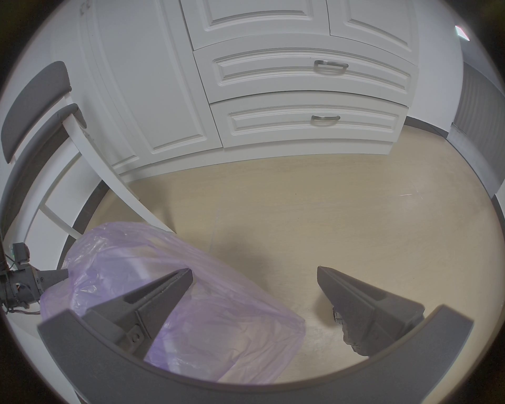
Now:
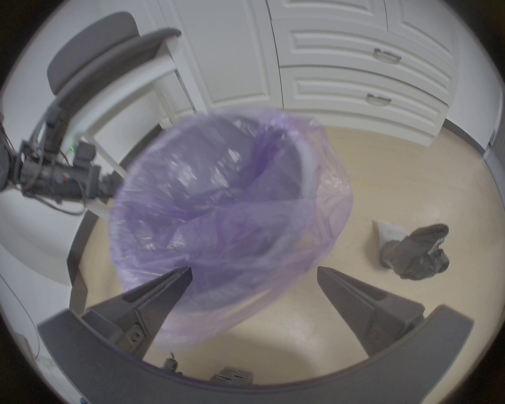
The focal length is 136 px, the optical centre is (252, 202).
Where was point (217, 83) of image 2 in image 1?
[151, 130]
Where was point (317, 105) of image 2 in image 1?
[257, 138]
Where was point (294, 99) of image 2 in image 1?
[232, 136]
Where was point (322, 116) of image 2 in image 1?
[265, 148]
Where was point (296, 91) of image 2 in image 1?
[232, 128]
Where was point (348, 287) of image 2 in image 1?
on the gripper
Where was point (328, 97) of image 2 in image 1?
[268, 128]
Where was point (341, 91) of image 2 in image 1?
[280, 119]
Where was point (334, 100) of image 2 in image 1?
[275, 130]
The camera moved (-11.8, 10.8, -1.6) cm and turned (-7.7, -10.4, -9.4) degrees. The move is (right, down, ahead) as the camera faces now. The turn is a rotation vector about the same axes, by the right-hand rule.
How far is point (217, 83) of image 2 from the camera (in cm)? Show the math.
Match in image 1: (151, 130)
Lens distortion: too large to triangulate
Estimated depth: about 47.2 cm
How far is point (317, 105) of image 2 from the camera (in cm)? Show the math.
Match in image 1: (257, 138)
Lens distortion: too large to triangulate
Estimated depth: about 45.6 cm
